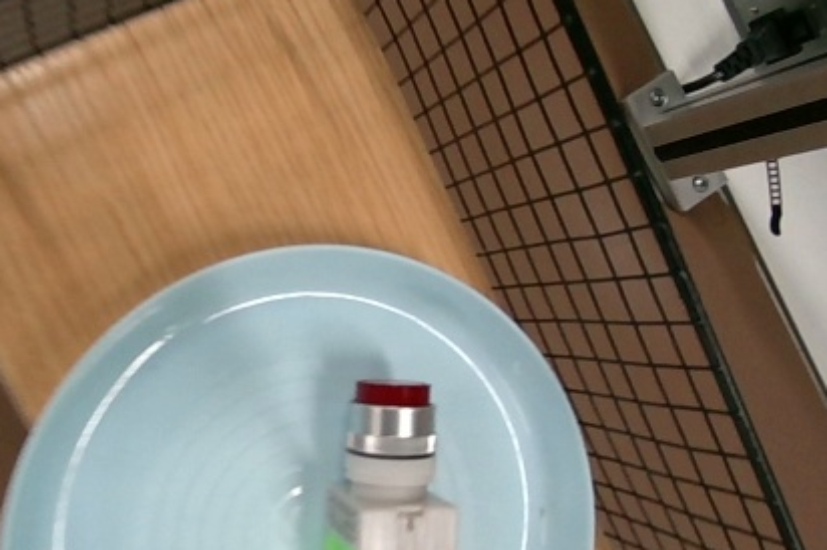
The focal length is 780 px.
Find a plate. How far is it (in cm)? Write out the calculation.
Pixel: (181, 460)
Edges: (3, 513), (593, 513)
Size in the image = 593 - 3 = 590 px
Physical size ~ 18.3 cm
Depth = focal length * physical size / size in the image = 780 * 18.3 / 590 = 24.2 cm
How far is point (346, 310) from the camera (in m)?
0.25
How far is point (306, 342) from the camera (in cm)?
25.0
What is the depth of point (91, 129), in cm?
23.3
